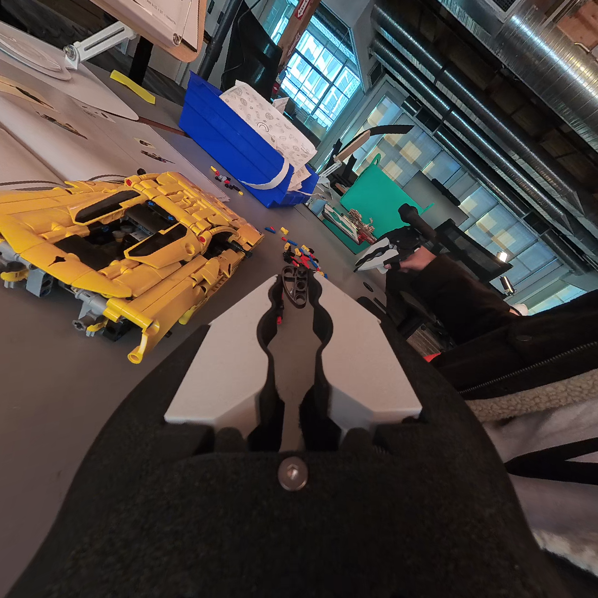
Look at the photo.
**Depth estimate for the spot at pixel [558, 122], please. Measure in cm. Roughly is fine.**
357 centimeters

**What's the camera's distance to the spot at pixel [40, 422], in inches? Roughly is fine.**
5 inches

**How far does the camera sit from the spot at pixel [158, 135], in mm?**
438 millimeters

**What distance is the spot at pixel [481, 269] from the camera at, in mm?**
1112 millimeters

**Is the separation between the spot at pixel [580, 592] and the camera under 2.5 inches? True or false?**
false

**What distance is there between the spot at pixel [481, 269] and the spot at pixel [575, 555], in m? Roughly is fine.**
1.17 meters

